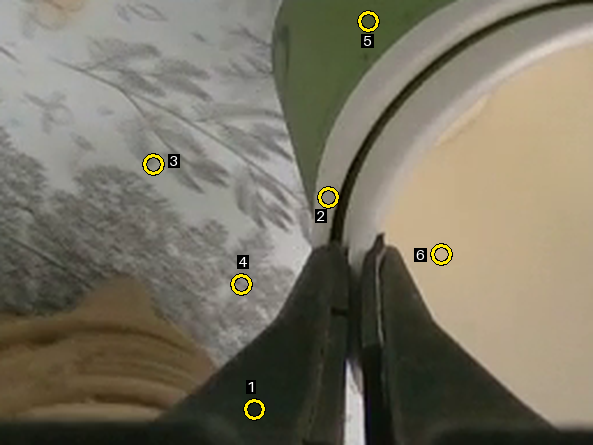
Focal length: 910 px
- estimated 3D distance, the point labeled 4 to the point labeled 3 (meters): 0.054
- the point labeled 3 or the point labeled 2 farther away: point labeled 3
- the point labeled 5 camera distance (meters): 0.169
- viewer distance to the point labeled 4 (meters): 0.305
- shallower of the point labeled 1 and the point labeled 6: point labeled 1
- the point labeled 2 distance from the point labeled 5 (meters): 0.040
